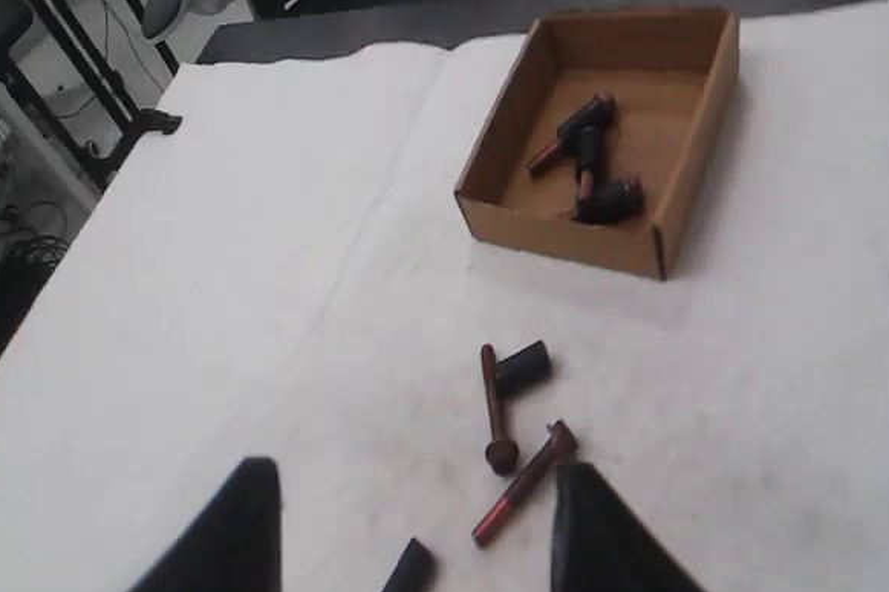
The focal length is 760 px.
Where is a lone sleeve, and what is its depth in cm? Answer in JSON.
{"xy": [409, 580], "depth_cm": 36.6}
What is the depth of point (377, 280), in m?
0.501
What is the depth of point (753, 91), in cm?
46.5
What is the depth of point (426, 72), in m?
0.620
